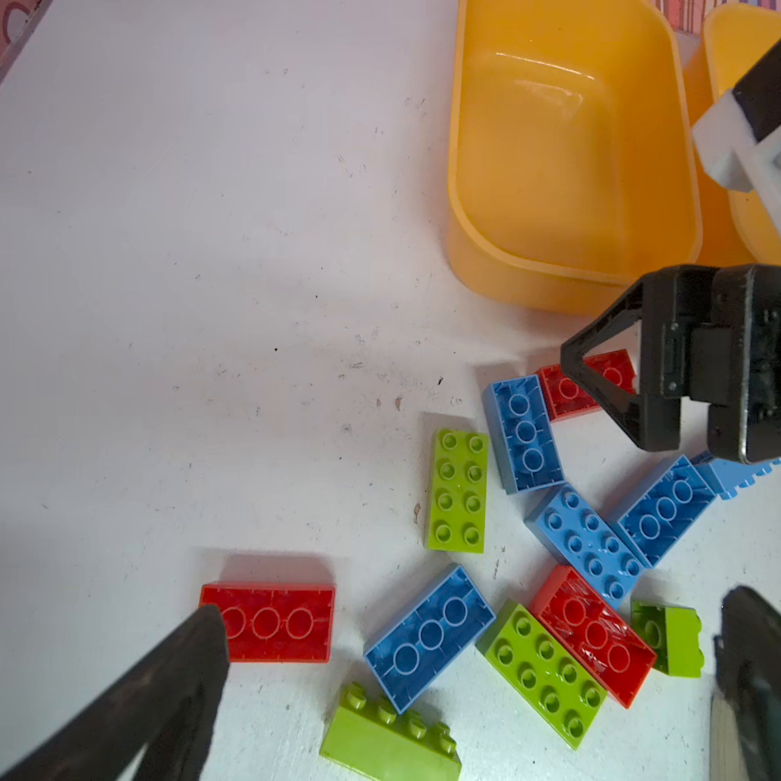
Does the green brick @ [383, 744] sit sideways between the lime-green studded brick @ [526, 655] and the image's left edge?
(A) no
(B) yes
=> B
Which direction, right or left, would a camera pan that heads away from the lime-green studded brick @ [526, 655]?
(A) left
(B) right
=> A
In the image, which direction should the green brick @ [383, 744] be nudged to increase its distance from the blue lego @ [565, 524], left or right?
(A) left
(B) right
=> A
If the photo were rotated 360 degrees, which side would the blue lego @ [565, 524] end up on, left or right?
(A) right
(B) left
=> A
